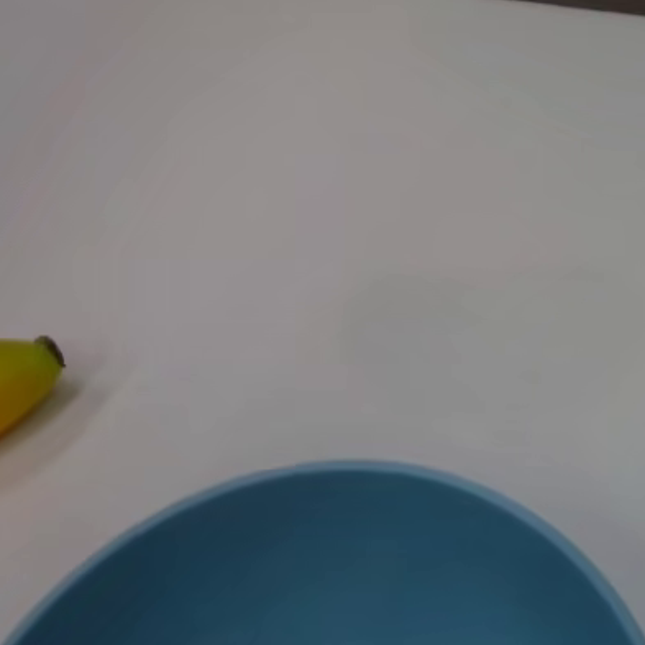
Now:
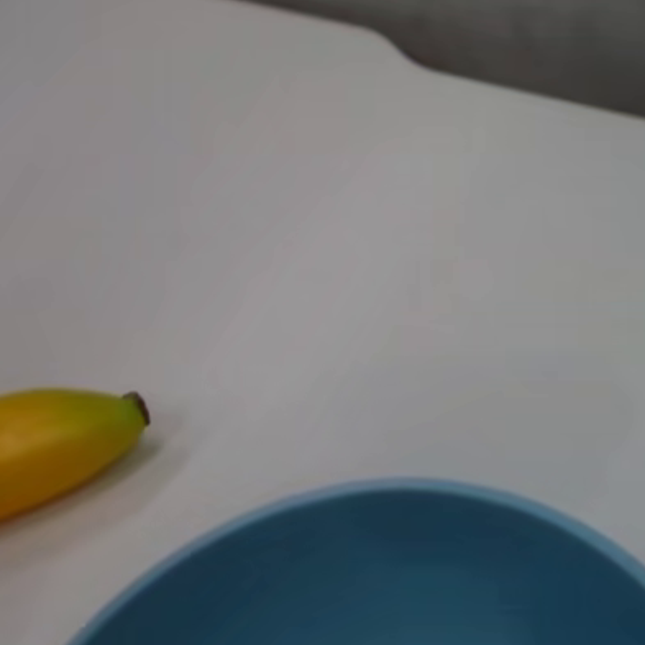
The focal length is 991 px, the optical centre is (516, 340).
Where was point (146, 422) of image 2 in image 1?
[62, 365]
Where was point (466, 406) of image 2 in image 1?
[384, 320]
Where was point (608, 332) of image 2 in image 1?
[522, 233]
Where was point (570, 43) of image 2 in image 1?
out of view
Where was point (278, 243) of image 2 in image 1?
[186, 174]
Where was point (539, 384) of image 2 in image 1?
[455, 292]
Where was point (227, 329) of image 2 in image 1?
[140, 265]
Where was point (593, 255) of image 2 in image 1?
[505, 156]
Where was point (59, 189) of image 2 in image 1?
out of view
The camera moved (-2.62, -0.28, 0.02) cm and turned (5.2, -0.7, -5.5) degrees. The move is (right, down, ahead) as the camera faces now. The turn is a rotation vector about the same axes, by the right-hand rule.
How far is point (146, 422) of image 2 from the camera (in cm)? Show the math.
Same point in image 1: (62, 365)
Lens distortion: small
With the camera's turn undone = (62, 365) rotated by (-5.2, 0.7, 5.5) degrees = (70, 412)
Disparity in x = 70 - 146 = -76 px
Pixels from centre = 70 - 516 = -446 px
Depth = (focal length · move right - pixels from centre · move ahead) / disparity = (991 · (-2.62) - (-446) · 0.02) / (-76) = (-2596.42 - (-8.92)) / (-76) = -2587.5 / (-76) = 34.0 cm
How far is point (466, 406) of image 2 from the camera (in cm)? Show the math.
Same point in image 1: (384, 320)
Lens distortion: small
With the camera's turn undone = (384, 320) rotated by (-5.2, 0.7, 5.5) degrees = (394, 398)
Disparity in x = 394 - 466 = -72 px
Pixels from centre = 394 - 516 = -122 px
Depth = (focal length · move right - pixels from centre · move ahead) / disparity = (991 · (-2.62) - (-122) · 0.02) / (-72) = (-2596.42 - (-2.44)) / (-72) = -2593.98 / (-72) = 36.0 cm
